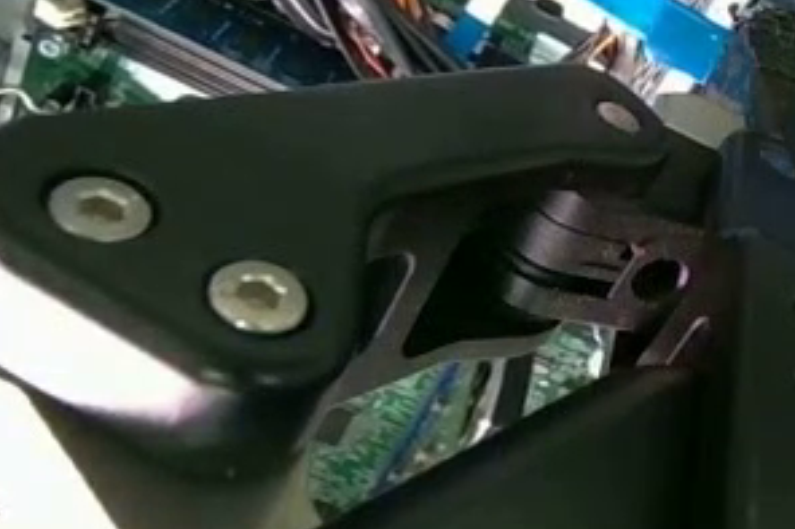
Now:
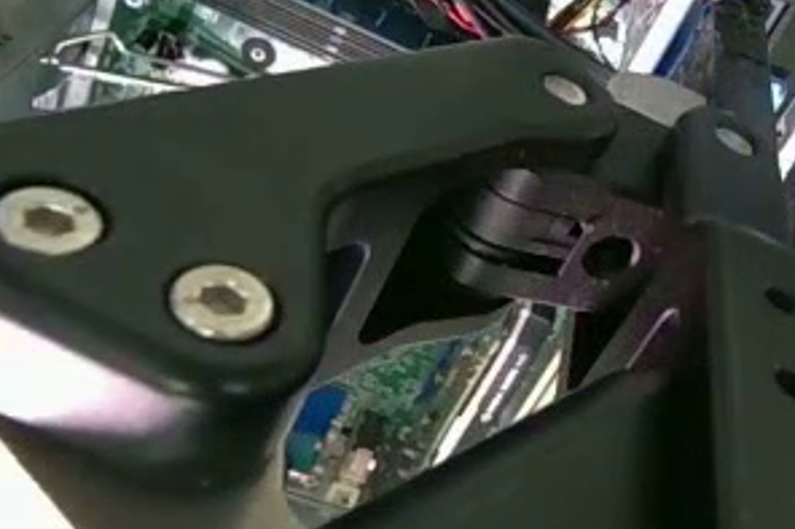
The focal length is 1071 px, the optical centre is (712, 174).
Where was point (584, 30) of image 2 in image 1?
hidden
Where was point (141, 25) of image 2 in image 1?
[57, 77]
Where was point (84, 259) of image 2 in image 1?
on the gripper
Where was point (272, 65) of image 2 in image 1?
hidden
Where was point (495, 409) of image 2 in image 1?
hidden
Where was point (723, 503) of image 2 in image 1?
on the gripper
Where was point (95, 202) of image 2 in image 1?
on the gripper
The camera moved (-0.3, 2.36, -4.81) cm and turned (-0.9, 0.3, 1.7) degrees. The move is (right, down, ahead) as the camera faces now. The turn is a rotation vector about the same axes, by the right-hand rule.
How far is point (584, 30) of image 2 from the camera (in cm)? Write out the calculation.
Same point in image 1: hidden, so can't triangulate
Depth ~ 32.1 cm
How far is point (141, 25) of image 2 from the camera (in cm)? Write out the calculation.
Same point in image 1: (57, 77)
Lens distortion: too large to triangulate
Depth ~ 37.1 cm
